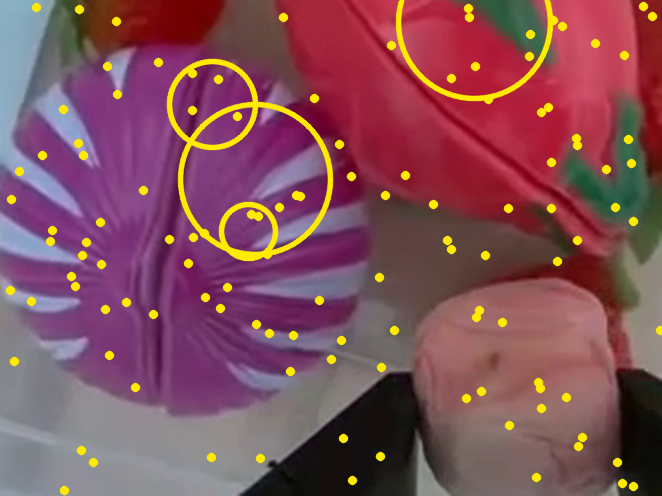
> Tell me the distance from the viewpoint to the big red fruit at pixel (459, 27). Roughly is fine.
3 inches
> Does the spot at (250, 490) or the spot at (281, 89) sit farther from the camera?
the spot at (281, 89)
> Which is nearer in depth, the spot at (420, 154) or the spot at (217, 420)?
the spot at (420, 154)
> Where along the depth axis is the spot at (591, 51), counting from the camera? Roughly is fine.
4 inches
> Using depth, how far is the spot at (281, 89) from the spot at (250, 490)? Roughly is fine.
2 inches
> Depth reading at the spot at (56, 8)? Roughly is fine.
5 inches
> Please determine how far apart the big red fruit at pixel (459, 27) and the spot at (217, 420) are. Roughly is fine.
4 inches
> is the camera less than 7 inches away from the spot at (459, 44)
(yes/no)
yes
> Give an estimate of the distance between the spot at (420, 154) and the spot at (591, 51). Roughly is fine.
1 inch
